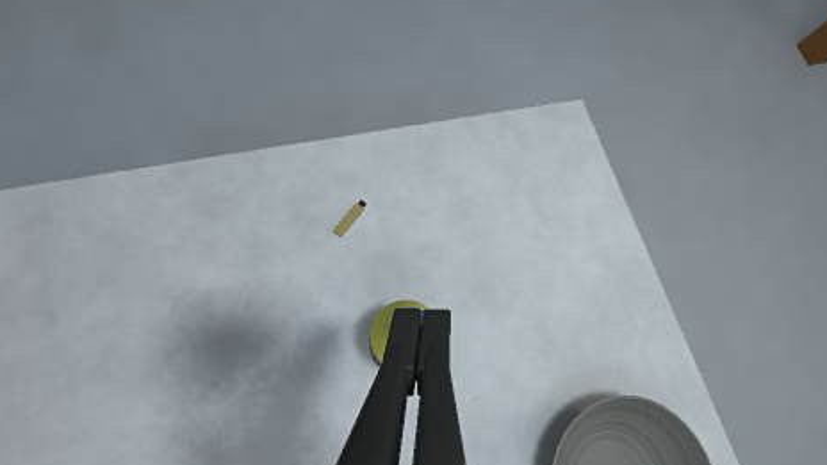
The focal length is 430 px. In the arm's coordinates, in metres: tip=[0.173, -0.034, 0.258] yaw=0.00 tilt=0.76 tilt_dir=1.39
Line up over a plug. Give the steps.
Plug: pixel (350, 218)
Where the gripper would land if lowered straight down: (393, 355)
Offset right in the image ≈ -0.051 m
Offset up in the image ≈ 0.153 m
Image right, in the arm's axes = (cos(yaw), sin(yaw)) = (cos(0.00), sin(0.00)) = (1.000, 0.000)
Image up, in the arm's axes = (-sin(yaw), cos(yaw)) = (0.000, 1.000)
Move = offset right × image right + offset up × image up = -0.051 × (1.000, 0.000) + 0.153 × (0.000, 1.000) = (-0.051, 0.153) m
Goal = tip + move = (0.173, -0.034) + (-0.051, 0.153) = (0.122, 0.119) m
Distance to move = √((-0.051)² + 0.153²) = 0.161 m
Already lined up (within 0.02 m)? 0.161 ≥ 0.02, so no
